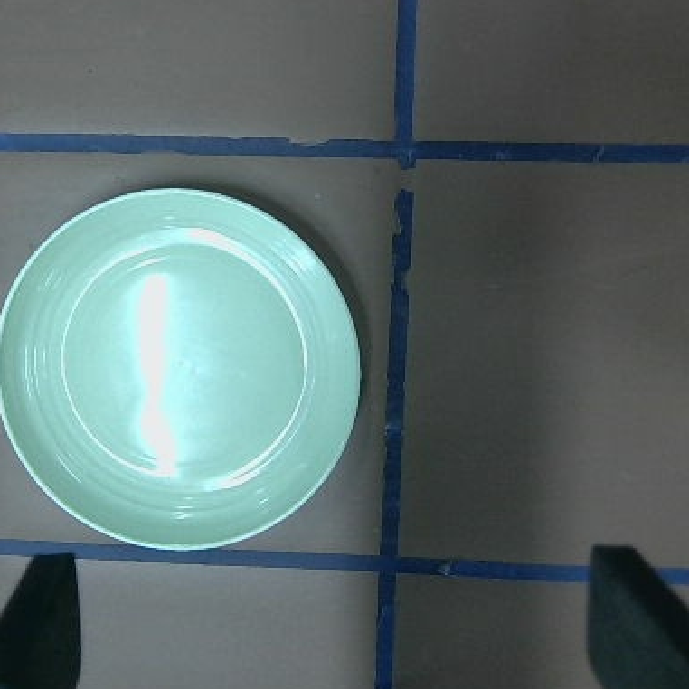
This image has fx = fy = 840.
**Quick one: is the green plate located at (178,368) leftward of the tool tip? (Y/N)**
Y

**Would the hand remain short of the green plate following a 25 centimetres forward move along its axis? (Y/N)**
Y

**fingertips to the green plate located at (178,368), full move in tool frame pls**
left 6.0 centimetres, down 3.3 centimetres, forward 31.6 centimetres

